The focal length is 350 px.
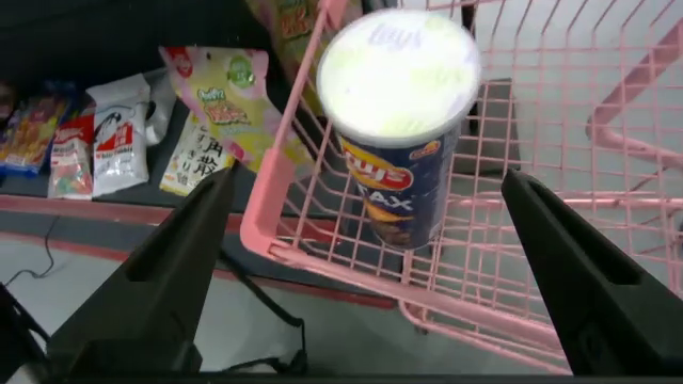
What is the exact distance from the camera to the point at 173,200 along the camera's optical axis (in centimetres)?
58.7

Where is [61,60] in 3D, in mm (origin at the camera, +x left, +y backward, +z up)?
(608, -767, 290)

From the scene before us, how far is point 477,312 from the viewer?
183 millimetres

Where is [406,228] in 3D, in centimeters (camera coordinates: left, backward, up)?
(-4.9, -25.9, -2.7)

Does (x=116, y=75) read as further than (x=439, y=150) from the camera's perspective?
Yes

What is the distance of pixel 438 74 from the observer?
14.5 centimetres

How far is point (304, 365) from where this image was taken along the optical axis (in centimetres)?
81.2

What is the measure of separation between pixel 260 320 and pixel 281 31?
779mm

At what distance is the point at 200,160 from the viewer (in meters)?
0.569

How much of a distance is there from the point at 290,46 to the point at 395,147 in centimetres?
38.5

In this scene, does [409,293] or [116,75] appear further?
[116,75]

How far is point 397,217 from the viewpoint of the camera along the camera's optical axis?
0.235m

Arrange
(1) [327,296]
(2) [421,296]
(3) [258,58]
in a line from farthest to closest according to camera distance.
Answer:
1. (1) [327,296]
2. (3) [258,58]
3. (2) [421,296]

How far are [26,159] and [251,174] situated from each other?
556mm

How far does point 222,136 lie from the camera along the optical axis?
18.76 inches

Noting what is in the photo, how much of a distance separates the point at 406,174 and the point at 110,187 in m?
0.658

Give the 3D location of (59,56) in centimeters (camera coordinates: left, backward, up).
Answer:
(60.4, -75.6, 29.5)

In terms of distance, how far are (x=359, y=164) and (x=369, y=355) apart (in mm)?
854

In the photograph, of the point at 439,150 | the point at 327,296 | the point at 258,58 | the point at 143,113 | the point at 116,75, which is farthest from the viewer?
the point at 327,296

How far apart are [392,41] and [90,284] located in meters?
1.487

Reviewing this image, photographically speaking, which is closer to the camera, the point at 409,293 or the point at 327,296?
the point at 409,293

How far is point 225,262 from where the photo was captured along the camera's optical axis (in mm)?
1004

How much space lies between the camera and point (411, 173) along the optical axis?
0.170 metres
